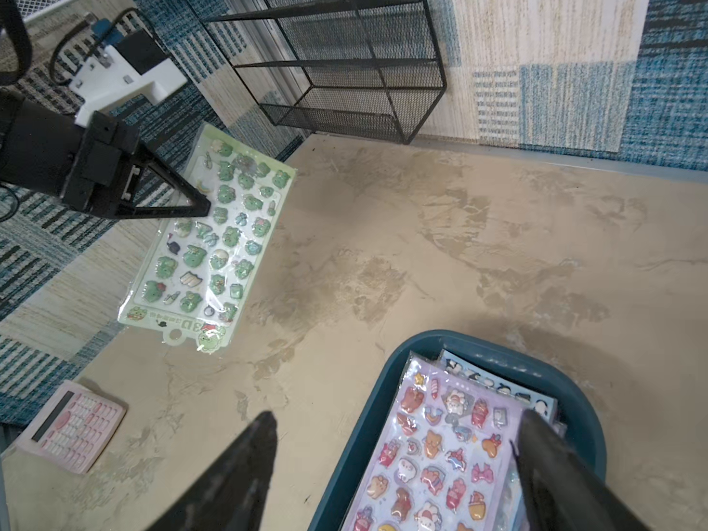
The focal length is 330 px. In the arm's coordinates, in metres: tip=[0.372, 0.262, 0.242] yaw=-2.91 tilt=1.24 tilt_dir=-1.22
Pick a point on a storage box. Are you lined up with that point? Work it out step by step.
Storage box: at (464, 341)
Where the gripper would land if it went straight down: (482, 518)
Offset right in the picture ≈ 0.006 m (measured parallel to the ground, though from here the point appears left of the landing spot)
Offset up in the picture ≈ 0.111 m
Picture right, in the arm's axes = (cos(yaw), sin(yaw)) = (cos(-2.91), sin(-2.91)) = (-0.973, -0.230)
Picture up, in the arm's axes = (-sin(yaw), cos(yaw)) = (0.230, -0.973)
Move = offset right · picture right + offset up · picture up = 0.006 · (-0.973, -0.230) + 0.111 · (0.230, -0.973) = (0.020, -0.109) m
New position = tip + move = (0.372, 0.262) + (0.020, -0.109) = (0.392, 0.153) m
Distance to move = √(0.020² + (-0.109)²) = 0.111 m
Lined up (within 0.02 m)? 0.111 ≥ 0.02, so no
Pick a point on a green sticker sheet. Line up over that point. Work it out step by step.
Green sticker sheet: at (210, 244)
Where the gripper would land if it went straight down: (482, 518)
Offset right in the picture ≈ -0.222 m
Offset up in the picture ≈ 0.198 m
Picture right, in the arm's axes = (cos(yaw), sin(yaw)) = (cos(-2.91), sin(-2.91)) = (-0.973, -0.230)
Picture up, in the arm's axes = (-sin(yaw), cos(yaw)) = (0.230, -0.973)
Move = offset right · picture right + offset up · picture up = -0.222 · (-0.973, -0.230) + 0.198 · (0.230, -0.973) = (0.262, -0.142) m
New position = tip + move = (0.372, 0.262) + (0.262, -0.142) = (0.634, 0.120) m
Distance to move = √(0.262² + (-0.142)²) = 0.298 m
Lined up before the move (within 0.02 m)? 0.298 ≥ 0.02, so no
